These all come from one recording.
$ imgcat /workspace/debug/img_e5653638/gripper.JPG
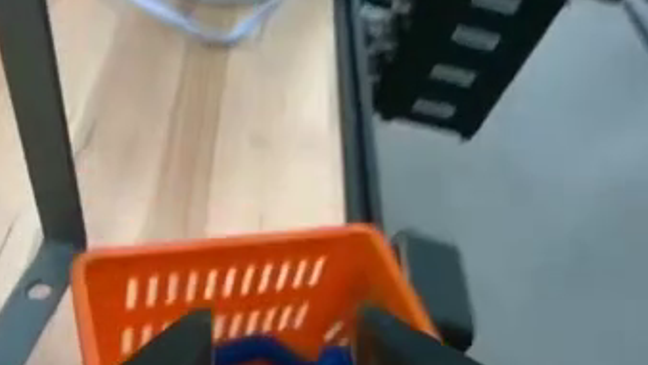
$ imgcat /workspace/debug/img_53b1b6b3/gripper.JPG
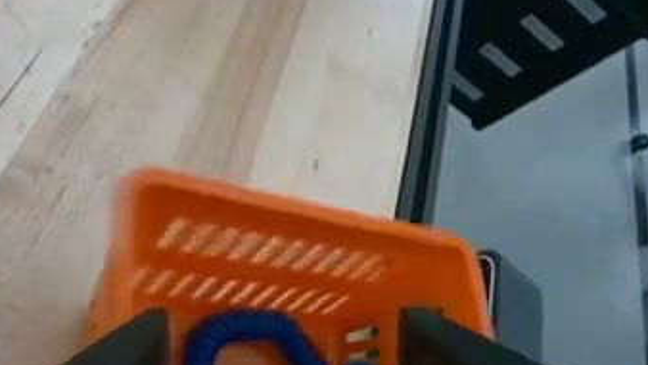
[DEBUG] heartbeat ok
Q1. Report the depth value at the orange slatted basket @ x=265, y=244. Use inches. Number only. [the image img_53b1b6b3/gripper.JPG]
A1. 6.5

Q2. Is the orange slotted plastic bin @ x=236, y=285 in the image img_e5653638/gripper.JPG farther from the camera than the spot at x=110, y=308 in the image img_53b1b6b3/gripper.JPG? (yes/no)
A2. yes

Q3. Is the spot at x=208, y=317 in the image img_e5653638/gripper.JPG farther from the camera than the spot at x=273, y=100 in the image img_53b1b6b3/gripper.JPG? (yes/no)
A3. no

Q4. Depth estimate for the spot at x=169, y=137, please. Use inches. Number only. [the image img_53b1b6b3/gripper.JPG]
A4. 8.4

